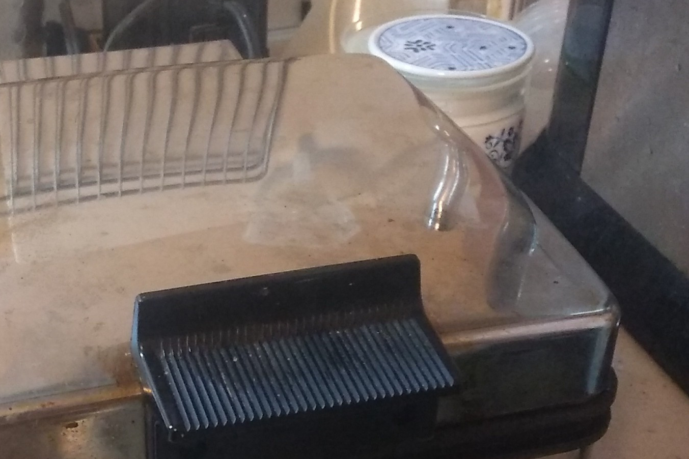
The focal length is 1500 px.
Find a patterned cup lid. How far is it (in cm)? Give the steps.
Location: (451, 46)
Opposite edges: (369, 41), (533, 49)
Size in the image = sqrt((533 - 369)^2 + (49 - 41)^2) = 164 px
Actual size: about 8.7 cm
Distance from the camera = focal length * actual size / size in the image = 1500 * 8.7 / 164 = 79.6 cm
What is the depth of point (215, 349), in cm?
56.4
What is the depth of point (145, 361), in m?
0.555
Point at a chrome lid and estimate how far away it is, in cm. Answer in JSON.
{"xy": [163, 212], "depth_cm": 63.2}
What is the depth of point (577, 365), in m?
0.605
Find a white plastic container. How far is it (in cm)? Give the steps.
Location: (465, 72)
Opposite edges: (389, 21), (522, 119)
Size in the image = sqrt((522 - 389)^2 + (119 - 21)^2) = 165 px
Actual size: about 8.6 cm
Distance from the camera = focal length * actual size / size in the image = 1500 * 8.6 / 165 = 78.2 cm
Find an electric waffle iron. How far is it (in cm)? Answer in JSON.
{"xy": [193, 339], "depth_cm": 56.3}
